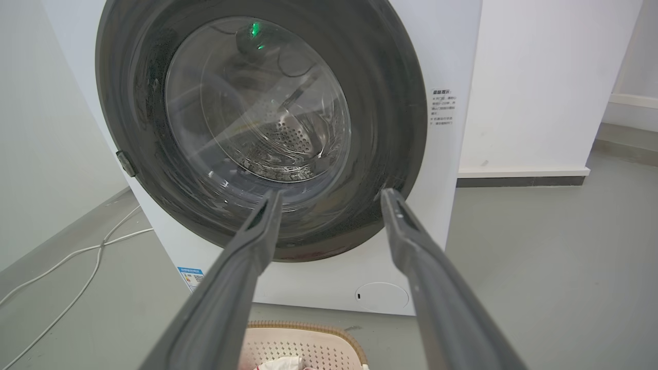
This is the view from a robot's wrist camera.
### which one is more distant the surface at 264,353 or the surface at 535,187
The surface at 535,187.

### Let me know the depth of the surface at 258,333.
0.478 metres.

### How much farther off is the surface at 116,308 than the surface at 396,329?
0.142 metres.

### Find the real distance, not the image one, between the surface at 561,180 and the surface at 264,353.
1.125 metres.

### How far into the scene is the surface at 107,204, counting from the camera?
1.179 metres.

